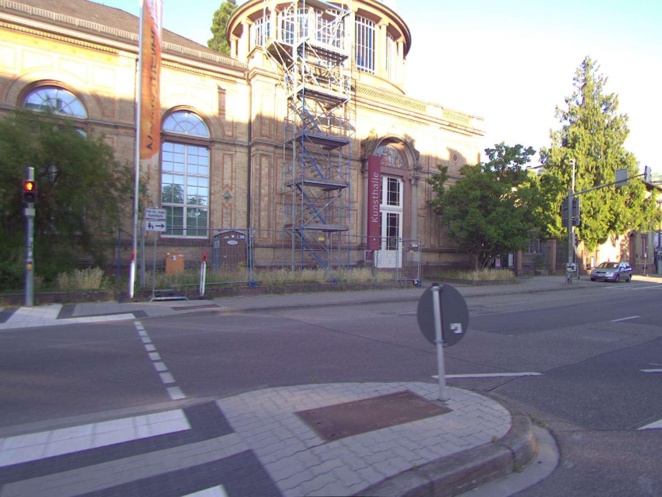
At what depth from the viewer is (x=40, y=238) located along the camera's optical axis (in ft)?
42.9

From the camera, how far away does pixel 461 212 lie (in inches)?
907

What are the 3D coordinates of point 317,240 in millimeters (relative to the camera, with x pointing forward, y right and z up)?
(18552, -594, 354)

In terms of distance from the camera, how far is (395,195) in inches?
976

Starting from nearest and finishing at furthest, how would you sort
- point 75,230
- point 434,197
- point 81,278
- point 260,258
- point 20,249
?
point 20,249 → point 81,278 → point 75,230 → point 260,258 → point 434,197

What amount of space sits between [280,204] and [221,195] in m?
2.80

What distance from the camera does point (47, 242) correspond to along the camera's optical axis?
43.4 ft

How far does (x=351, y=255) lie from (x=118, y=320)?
1440 cm

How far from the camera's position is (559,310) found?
11546 mm

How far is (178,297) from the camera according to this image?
41.2 feet

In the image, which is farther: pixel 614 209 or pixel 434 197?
pixel 614 209

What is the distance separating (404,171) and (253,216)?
9936 mm

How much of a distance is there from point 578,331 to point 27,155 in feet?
46.5

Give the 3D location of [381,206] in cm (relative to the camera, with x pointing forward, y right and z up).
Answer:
(2387, 299, 234)

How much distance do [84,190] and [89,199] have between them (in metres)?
1.36

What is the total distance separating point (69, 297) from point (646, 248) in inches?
2405

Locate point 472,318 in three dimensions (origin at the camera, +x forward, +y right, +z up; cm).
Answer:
(998, 351, -166)

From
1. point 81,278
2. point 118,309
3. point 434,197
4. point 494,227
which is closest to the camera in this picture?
point 118,309

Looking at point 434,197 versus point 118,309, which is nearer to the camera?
point 118,309

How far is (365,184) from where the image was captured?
1876 cm

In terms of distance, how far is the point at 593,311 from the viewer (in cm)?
1130

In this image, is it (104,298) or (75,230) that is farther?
(75,230)

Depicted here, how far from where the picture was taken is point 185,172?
19.0 meters
